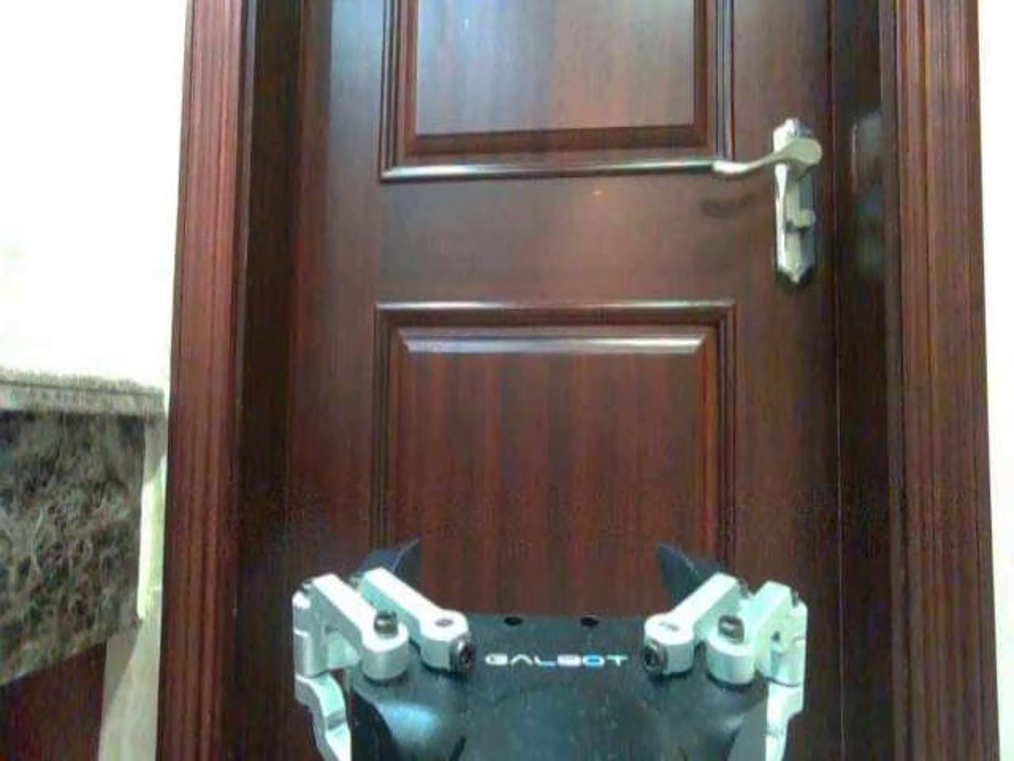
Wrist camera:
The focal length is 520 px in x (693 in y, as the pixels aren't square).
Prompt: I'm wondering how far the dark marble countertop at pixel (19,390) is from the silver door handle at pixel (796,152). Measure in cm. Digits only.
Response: 78.1

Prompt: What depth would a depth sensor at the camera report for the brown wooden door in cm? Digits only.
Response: 66.3

